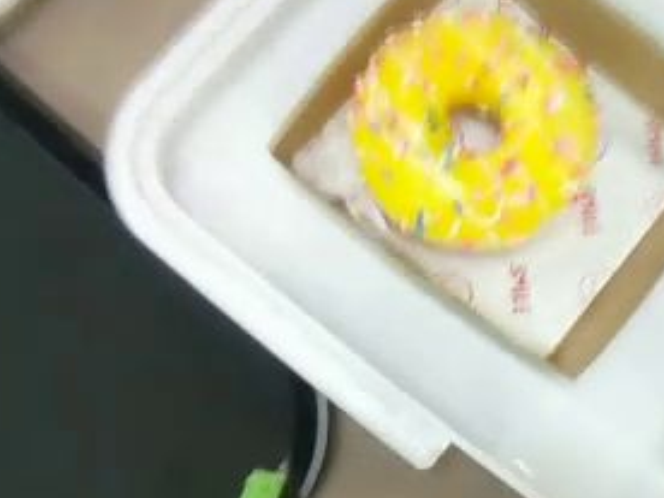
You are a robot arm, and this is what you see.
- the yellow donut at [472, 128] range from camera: 34 centimetres
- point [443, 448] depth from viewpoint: 31 centimetres
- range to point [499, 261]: 34 centimetres
